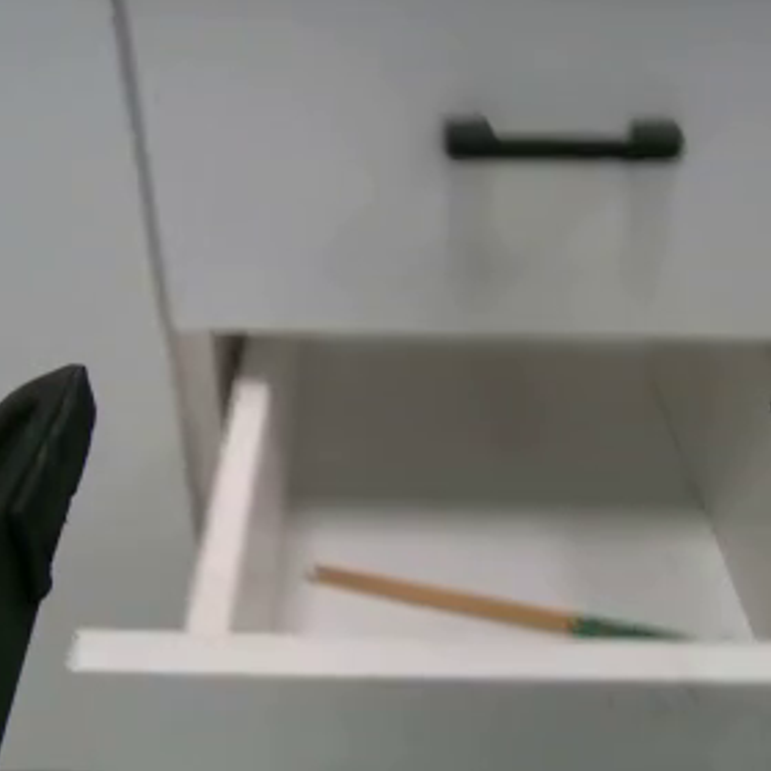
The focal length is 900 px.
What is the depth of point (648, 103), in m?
0.392
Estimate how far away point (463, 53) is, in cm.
37.8
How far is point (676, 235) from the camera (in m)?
0.431
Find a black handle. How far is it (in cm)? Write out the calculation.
Position in the image: (651, 144)
Edge pixels: (444, 139), (684, 139)
Apparent size = 684 - 444 = 240 px
Physical size ≈ 10.3 cm
Depth = focal length * physical size / apparent size = 900 * 10.3 / 240 = 38.6 cm
